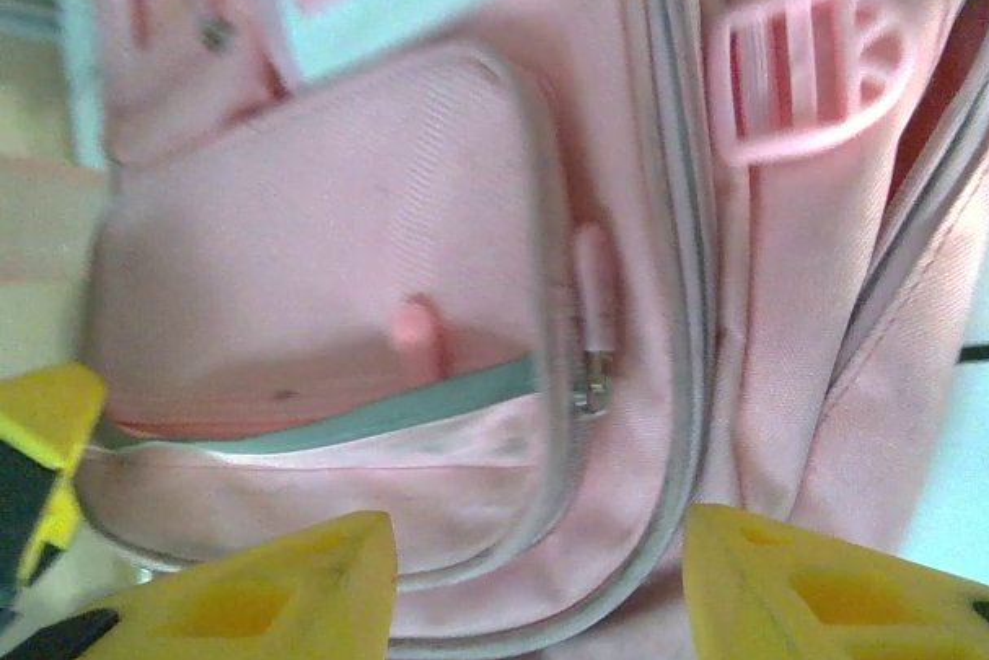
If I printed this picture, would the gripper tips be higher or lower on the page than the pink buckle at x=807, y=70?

lower

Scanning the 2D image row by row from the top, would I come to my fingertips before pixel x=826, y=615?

yes

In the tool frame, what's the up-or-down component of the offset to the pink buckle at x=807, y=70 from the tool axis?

5.7 centimetres up

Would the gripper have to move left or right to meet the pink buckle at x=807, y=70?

right

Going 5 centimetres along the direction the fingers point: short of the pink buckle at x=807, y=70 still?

yes

